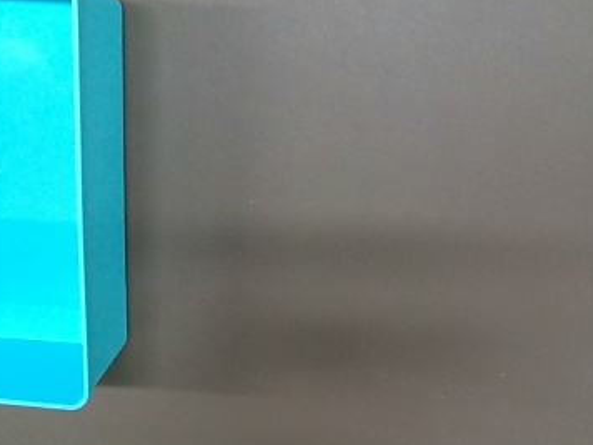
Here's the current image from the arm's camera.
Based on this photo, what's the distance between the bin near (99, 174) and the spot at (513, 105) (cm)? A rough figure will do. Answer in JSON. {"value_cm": 33}
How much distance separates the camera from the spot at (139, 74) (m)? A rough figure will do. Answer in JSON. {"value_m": 0.55}
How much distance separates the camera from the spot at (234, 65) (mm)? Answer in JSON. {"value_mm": 536}
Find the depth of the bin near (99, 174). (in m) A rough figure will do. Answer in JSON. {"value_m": 0.51}
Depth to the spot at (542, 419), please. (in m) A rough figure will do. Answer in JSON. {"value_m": 0.56}
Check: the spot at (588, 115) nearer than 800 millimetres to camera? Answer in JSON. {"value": true}
